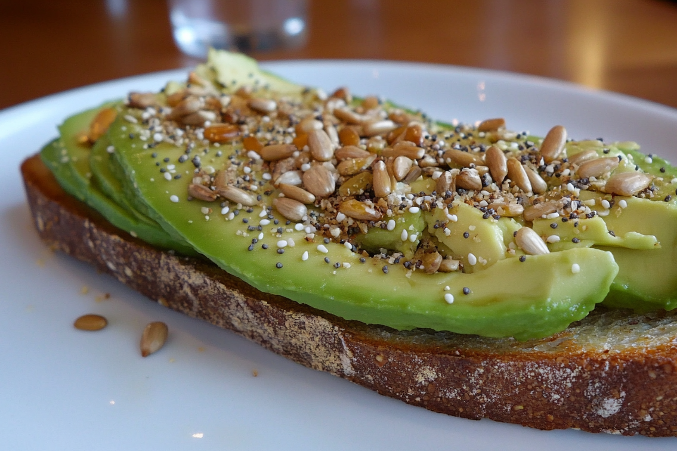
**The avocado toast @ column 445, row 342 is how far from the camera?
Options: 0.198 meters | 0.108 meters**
0.198 meters

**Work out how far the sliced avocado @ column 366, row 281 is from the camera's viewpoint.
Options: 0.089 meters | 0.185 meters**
0.185 meters

